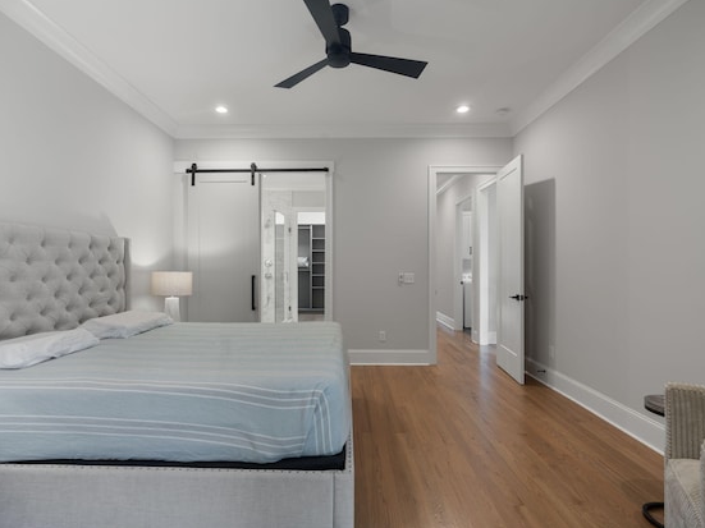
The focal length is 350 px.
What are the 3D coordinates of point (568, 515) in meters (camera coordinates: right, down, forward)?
(0.98, 1.14, 1.63)

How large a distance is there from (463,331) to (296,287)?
3.00 m

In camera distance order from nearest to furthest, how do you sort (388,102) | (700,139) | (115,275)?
(700,139)
(115,275)
(388,102)

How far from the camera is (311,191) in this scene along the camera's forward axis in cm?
690

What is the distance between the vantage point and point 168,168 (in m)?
3.82

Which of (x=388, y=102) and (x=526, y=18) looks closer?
(x=526, y=18)

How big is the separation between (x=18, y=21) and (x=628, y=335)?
430 cm

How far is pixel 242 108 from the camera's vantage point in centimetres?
345

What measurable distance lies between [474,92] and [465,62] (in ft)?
1.80

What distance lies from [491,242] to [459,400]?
112 inches

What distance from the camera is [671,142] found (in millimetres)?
2108

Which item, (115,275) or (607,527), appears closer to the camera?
(607,527)

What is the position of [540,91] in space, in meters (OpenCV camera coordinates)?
(1.69, -1.56, 3.25)

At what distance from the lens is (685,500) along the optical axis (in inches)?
45.7

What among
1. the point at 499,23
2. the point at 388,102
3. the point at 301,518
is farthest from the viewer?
the point at 388,102

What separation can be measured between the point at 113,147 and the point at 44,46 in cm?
78

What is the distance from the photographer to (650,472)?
197cm

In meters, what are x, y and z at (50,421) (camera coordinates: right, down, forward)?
(-1.16, 0.60, 1.33)

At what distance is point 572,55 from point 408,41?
1260 millimetres

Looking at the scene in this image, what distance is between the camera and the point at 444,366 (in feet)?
13.0

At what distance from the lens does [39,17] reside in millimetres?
2125

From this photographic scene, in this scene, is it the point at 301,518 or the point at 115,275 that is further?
the point at 115,275

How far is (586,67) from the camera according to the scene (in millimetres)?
2746
